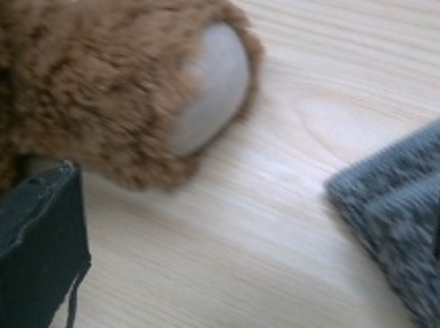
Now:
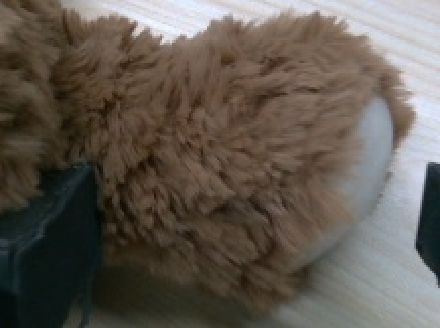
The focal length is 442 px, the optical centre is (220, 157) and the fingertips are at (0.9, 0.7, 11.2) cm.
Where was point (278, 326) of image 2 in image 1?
[177, 204]
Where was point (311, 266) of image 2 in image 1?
[195, 156]
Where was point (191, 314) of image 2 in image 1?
[112, 204]
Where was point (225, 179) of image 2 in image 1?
[115, 66]
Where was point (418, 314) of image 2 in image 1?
[279, 187]
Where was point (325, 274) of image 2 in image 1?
[210, 166]
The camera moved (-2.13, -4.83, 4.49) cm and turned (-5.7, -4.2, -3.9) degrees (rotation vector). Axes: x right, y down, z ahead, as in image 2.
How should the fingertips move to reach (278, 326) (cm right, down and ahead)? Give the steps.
Match in image 1: (177, 204)
Lens distortion: small
Corrected for the turn = (177, 204) rotated by (5.7, 4.2, 3.9) degrees = (208, 158)
Shift in y = 158 - 326 = -168 px
Pixels from centre = 158 - 157 = 1 px
Depth = (focal length * move down - pixels from centre * move ahead) / shift = (442 * (-4.83) - 1 * 4.49) / (-168) = (-2134.86 - 4.49) / (-168) = -2139.35 / (-168) = 12.7 cm
Right of the camera = (x - centre x) * depth / focal length = (278 - 220) * 12.7 / 442 = 1.7 cm
Down from the camera = (y - centre y) * depth / focal length = (326 - 157) * 12.7 / 442 = 4.9 cm
Offset = (right, down, depth) - fingertips = (1.7, 4.9, 12.7) - (0.9, 0.7, 11.2) = (0.8, 4.2, 1.5) cm
Between the fingers? no
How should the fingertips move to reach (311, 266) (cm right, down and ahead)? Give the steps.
Match in image 1: (195, 156)
Lens distortion: small
Corrected for the turn = (195, 156) rotated by (5.7, 4.2, 3.9) degrees = (229, 111)
Shift in y = 111 - 266 = -155 px
Pixels from centre = 111 - 157 = -46 px
Depth = (focal length * move down - pixels from centre * move ahead) / shift = (442 * (-4.83) - (-46) * 4.49) / (-155) = (-2134.86 - (-206.54)) / (-155) = -1928.32 / (-155) = 12.4 cm
Right of the camera = (x - centre x) * depth / focal length = (311 - 220) * 12.4 / 442 = 2.6 cm
Down from the camera = (y - centre y) * depth / focal length = (266 - 157) * 12.4 / 442 = 3.1 cm
Offset = (right, down, depth) - fingertips = (2.6, 3.1, 12.4) - (0.9, 0.7, 11.2) = (1.7, 2.4, 1.2) cm
Between the fingers? no
